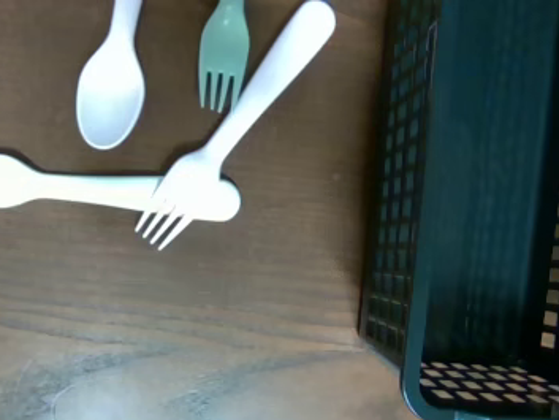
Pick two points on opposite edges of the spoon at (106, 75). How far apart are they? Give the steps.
True size ≈ 3.0 cm
Edge pixels: (81, 75), (141, 75)
Apparent size = 141 - 81 = 60 px
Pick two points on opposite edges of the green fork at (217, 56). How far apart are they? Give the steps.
True size ≈ 2.5 cm
Edge pixels: (200, 56), (247, 56)
Apparent size = 247 - 200 = 47 px
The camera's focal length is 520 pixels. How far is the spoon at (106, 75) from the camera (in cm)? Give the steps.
Depth = focal length * true size / apparent size = 520 * 3.0 / 60 = 26.0 cm
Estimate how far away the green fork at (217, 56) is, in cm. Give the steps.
Depth = focal length * true size / apparent size = 520 * 2.5 / 47 = 27.7 cm
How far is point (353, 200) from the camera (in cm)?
29.0
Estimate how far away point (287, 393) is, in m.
0.293
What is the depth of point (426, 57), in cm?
22.2
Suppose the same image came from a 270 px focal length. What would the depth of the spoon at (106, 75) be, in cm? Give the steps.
Depth = focal length * true size / apparent size = 270 * 3.0 / 60 = 13.5 cm
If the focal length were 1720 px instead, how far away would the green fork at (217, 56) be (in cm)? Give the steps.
Depth = focal length * true size / apparent size = 1720 * 2.5 / 47 = 91.5 cm
